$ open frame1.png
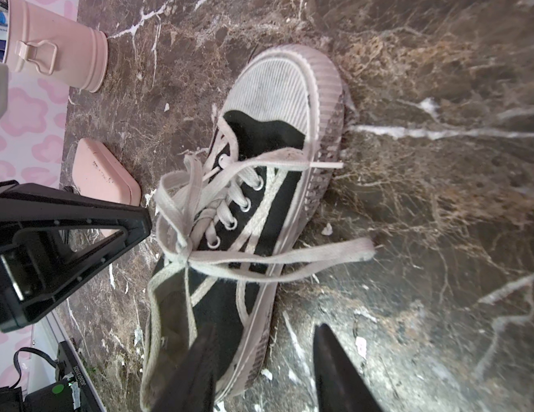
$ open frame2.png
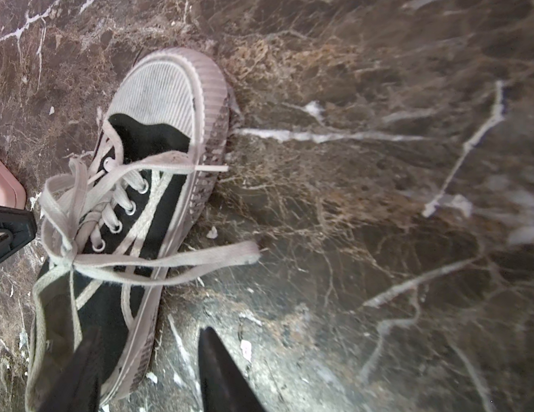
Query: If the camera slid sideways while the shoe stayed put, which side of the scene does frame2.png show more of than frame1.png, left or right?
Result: right
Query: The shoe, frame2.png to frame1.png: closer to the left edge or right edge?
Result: right edge
